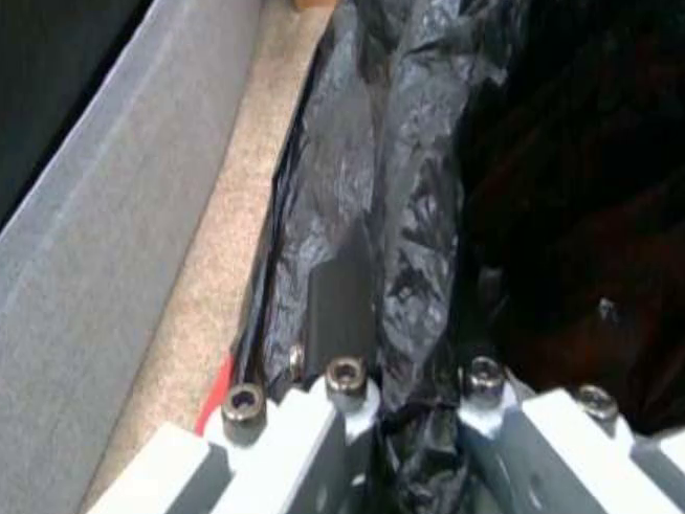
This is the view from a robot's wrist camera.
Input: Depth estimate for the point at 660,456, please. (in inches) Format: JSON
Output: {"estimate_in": 3.0}
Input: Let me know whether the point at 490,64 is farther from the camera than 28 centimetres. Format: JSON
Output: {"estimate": false}
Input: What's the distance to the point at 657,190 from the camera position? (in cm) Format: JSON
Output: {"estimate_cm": 20.7}
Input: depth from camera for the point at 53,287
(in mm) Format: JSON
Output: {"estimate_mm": 426}
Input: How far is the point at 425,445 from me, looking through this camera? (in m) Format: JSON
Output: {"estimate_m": 0.092}
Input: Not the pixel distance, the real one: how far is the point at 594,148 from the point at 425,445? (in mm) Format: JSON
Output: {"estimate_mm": 144}
